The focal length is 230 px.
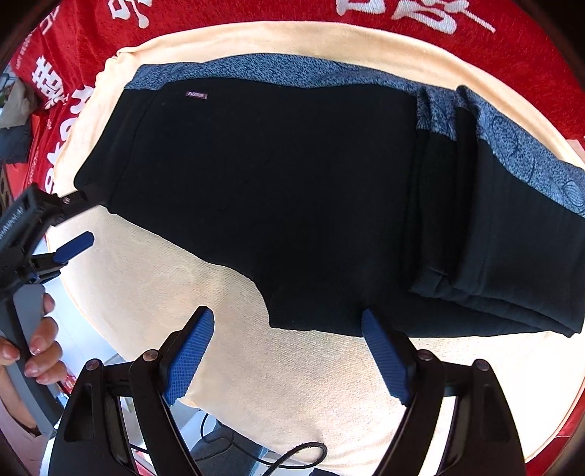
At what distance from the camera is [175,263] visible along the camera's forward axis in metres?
0.204

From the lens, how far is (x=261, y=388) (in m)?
0.182

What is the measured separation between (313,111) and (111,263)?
11.70 inches

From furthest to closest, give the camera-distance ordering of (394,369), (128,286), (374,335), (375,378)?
1. (128,286)
2. (375,378)
3. (374,335)
4. (394,369)

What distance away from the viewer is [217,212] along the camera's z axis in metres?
0.171

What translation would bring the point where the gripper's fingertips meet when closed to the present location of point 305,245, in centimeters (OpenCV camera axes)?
(1.2, -3.9, 2.6)

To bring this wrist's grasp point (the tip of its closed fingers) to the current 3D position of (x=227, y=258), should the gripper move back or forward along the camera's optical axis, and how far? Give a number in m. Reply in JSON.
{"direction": "forward", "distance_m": 0.047}

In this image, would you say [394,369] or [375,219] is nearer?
[394,369]

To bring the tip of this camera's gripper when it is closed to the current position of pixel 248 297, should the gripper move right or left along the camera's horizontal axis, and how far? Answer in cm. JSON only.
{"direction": "left", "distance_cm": 3.3}

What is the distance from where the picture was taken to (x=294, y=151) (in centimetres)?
15.9

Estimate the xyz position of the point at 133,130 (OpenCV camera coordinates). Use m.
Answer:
(-0.186, -0.143, 0.196)

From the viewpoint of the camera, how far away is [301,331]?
0.169m

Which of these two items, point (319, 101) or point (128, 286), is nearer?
point (319, 101)

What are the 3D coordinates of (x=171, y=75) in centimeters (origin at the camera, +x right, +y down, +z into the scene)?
(-13.6, -20.4, 18.1)

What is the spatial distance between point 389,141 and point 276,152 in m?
0.086

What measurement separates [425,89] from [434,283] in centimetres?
14.9

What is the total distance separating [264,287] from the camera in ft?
0.551

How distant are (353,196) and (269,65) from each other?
0.153m

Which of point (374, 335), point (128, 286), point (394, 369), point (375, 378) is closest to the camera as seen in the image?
point (394, 369)

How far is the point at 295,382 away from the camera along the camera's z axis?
0.171m

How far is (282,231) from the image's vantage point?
0.530 feet

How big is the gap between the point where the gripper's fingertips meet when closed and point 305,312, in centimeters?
2.4

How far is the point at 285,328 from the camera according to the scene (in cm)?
16.0

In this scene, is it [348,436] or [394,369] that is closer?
[394,369]

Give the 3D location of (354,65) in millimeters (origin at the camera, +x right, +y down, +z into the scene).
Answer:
(62, -167, 147)

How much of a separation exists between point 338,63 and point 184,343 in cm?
23.9

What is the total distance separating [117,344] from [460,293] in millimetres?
407
